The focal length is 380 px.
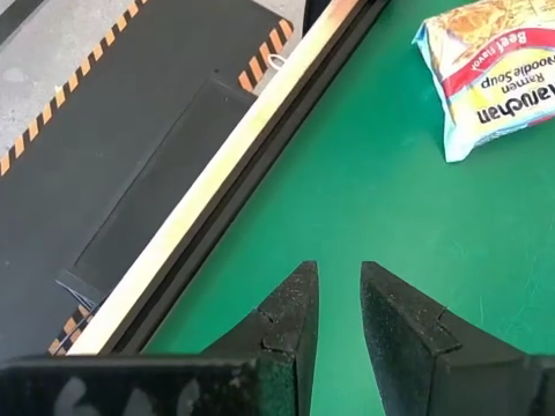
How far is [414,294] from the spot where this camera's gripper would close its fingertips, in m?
0.031

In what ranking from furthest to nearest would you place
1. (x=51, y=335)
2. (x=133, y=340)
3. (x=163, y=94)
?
1. (x=163, y=94)
2. (x=51, y=335)
3. (x=133, y=340)

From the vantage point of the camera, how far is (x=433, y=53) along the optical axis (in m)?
0.295

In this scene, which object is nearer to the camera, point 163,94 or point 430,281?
point 430,281

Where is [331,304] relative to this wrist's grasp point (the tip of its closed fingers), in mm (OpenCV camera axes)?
(22, 52, 168)

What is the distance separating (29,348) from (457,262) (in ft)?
3.795

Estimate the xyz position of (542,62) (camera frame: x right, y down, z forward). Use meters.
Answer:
(0.212, -0.116, 0.282)

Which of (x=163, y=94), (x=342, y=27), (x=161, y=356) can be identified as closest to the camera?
(x=161, y=356)

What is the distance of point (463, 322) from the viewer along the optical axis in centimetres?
6.6

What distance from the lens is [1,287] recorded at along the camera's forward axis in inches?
42.48

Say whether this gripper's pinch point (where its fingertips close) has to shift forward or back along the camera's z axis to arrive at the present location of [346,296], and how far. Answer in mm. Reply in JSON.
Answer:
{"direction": "forward", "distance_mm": 169}

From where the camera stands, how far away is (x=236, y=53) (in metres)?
1.227

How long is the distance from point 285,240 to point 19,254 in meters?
1.094

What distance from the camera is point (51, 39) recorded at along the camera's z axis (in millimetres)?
1267

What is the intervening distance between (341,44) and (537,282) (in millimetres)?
248

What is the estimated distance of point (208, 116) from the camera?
685 mm

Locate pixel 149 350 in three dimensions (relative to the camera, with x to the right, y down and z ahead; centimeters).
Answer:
(-9.0, 10.1, 27.0)

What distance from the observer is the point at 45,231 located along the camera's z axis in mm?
1110

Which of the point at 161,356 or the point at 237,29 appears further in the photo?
the point at 237,29

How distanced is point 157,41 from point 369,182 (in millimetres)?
1172

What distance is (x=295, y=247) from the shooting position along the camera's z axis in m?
0.285

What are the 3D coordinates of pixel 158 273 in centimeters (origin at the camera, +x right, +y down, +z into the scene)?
(-8.2, 4.6, 26.7)

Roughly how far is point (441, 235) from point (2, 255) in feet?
3.977

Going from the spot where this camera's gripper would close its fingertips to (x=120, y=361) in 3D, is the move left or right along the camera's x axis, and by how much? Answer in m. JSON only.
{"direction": "left", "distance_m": 0.034}

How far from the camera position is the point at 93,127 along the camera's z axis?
117.8cm

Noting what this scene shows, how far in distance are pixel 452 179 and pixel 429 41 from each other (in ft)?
0.372

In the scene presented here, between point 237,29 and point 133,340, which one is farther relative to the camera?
point 237,29
